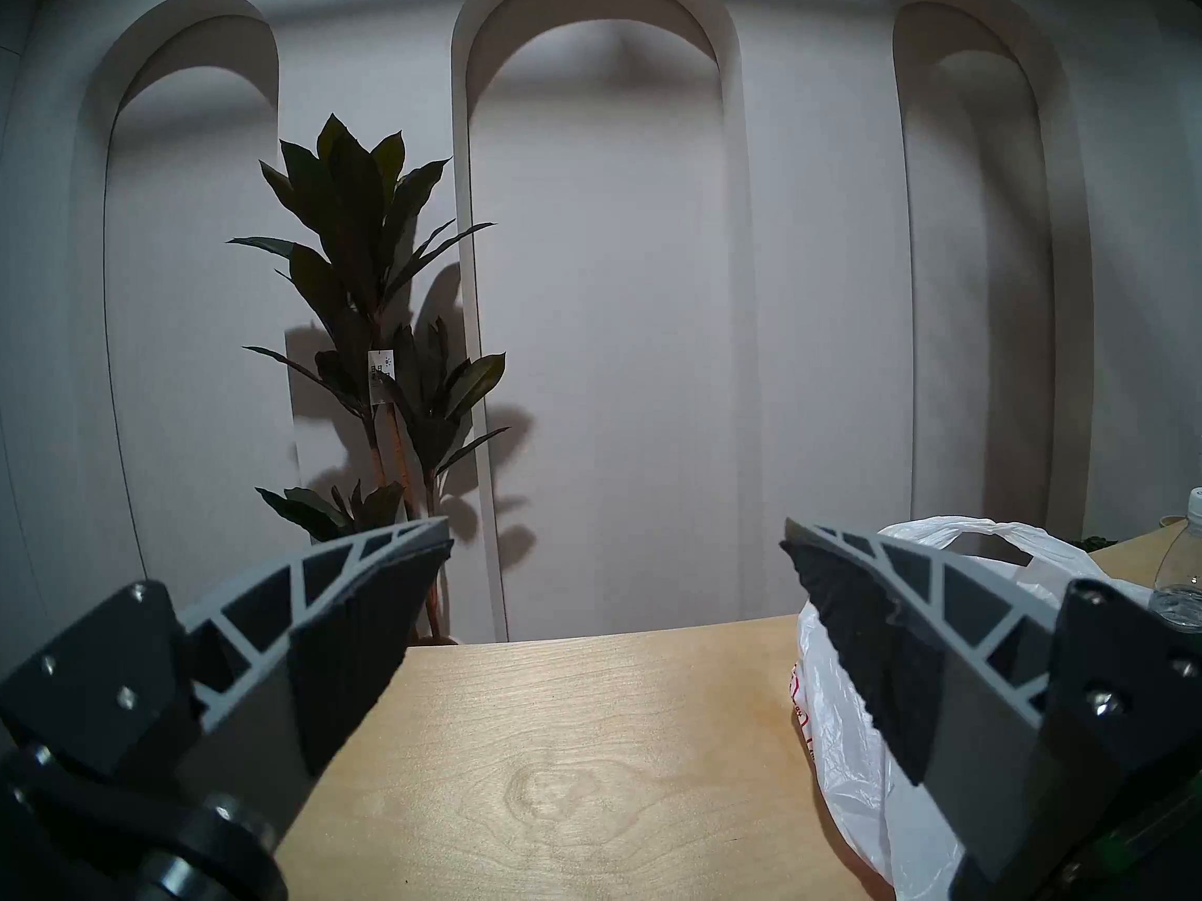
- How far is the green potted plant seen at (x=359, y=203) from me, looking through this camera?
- 39.5 in
